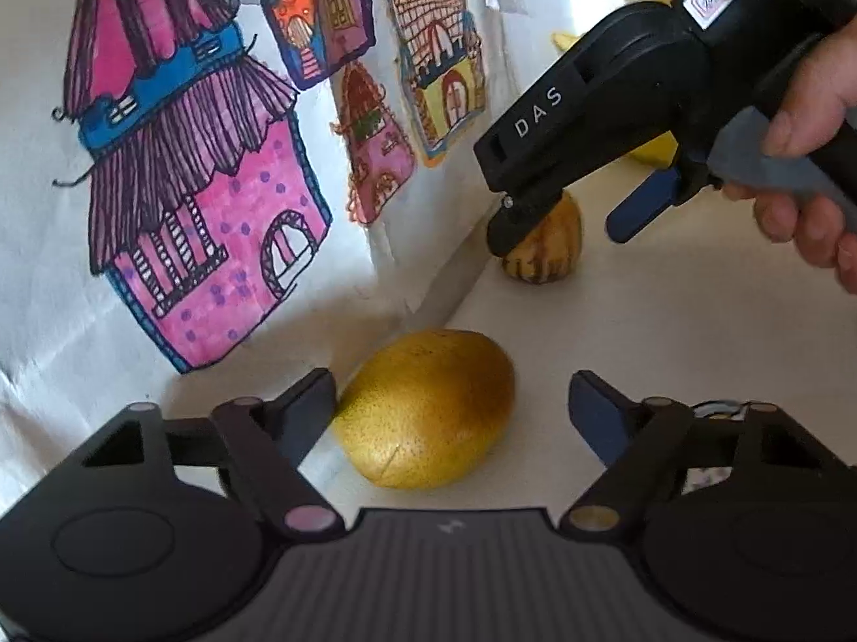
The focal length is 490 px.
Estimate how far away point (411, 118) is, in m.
0.20
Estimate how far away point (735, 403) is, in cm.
16.7
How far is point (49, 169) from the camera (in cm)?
7.8
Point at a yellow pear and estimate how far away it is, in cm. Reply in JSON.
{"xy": [428, 409], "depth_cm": 14.4}
